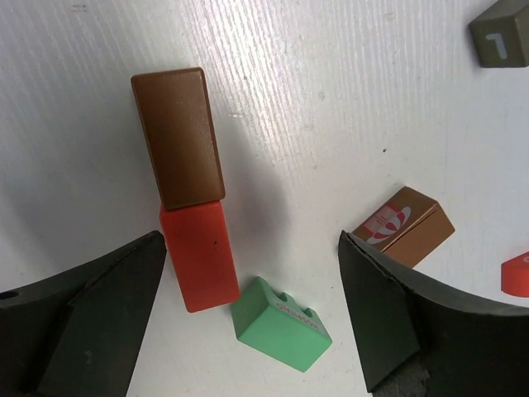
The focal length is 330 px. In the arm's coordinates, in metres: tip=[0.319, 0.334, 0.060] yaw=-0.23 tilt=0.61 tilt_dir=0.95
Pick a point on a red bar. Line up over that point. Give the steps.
Red bar: pixel (199, 254)
Spot straight below the gripper: (234, 207)
Gap right in the picture ≈ -0.023 m
Gap up in the picture ≈ -0.013 m
Picture right, in the arm's axes = (cos(yaw), sin(yaw)) = (cos(-0.23), sin(-0.23)) = (0.974, -0.228)
Picture up, in the arm's axes = (-sin(yaw), cos(yaw)) = (0.228, 0.974)
Move = gap right × picture right + gap up × picture up = -0.023 × (0.974, -0.228) + (-0.013) × (0.228, 0.974) = (-0.025, -0.007) m
Target = tip + move = (0.319, 0.334) + (-0.025, -0.007) = (0.294, 0.327) m
Distance to move = √((-0.025)² + (-0.007)²) = 0.026 m
Lined up before moving (within 0.02 m)? 0.026 ≥ 0.02, so no
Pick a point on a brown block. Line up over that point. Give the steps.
Brown block: pixel (403, 226)
Spot straight below the gripper: (234, 207)
Gap right in the picture ≈ 0.097 m
Gap up in the picture ≈ -0.009 m
Picture right, in the arm's axes = (cos(yaw), sin(yaw)) = (cos(-0.23), sin(-0.23)) = (0.974, -0.228)
Picture up, in the arm's axes = (-sin(yaw), cos(yaw)) = (0.228, 0.974)
Move = gap right × picture right + gap up × picture up = 0.097 × (0.974, -0.228) + (-0.009) × (0.228, 0.974) = (0.092, -0.031) m
Target = tip + move = (0.319, 0.334) + (0.092, -0.031) = (0.411, 0.303) m
Distance to move = √(0.092² + (-0.031)²) = 0.097 m
Lined up before moving (within 0.02 m)? 0.097 ≥ 0.02, so no
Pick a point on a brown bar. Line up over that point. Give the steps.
Brown bar: pixel (179, 136)
Spot straight below the gripper: (234, 207)
Gap right in the picture ≈ -0.028 m
Gap up in the picture ≈ 0.046 m
Picture right, in the arm's axes = (cos(yaw), sin(yaw)) = (cos(-0.23), sin(-0.23)) = (0.974, -0.228)
Picture up, in the arm's axes = (-sin(yaw), cos(yaw)) = (0.228, 0.974)
Move = gap right × picture right + gap up × picture up = -0.028 × (0.974, -0.228) + 0.046 × (0.228, 0.974) = (-0.017, 0.051) m
Target = tip + move = (0.319, 0.334) + (-0.017, 0.051) = (0.302, 0.385) m
Distance to move = √((-0.017)² + 0.051²) = 0.054 m
Lined up before moving (within 0.02 m)? 0.054 ≥ 0.02, so no
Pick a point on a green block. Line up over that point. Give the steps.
Green block: pixel (278, 322)
Spot straight below the gripper: (234, 207)
Gap right in the picture ≈ 0.020 m
Gap up in the picture ≈ -0.065 m
Picture right, in the arm's axes = (cos(yaw), sin(yaw)) = (cos(-0.23), sin(-0.23)) = (0.974, -0.228)
Picture up, in the arm's axes = (-sin(yaw), cos(yaw)) = (0.228, 0.974)
Move = gap right × picture right + gap up × picture up = 0.020 × (0.974, -0.228) + (-0.065) × (0.228, 0.974) = (0.005, -0.068) m
Target = tip + move = (0.319, 0.334) + (0.005, -0.068) = (0.324, 0.266) m
Distance to move = √(0.005² + (-0.068)²) = 0.068 m
Lined up before moving (within 0.02 m)? 0.068 ≥ 0.02, so no
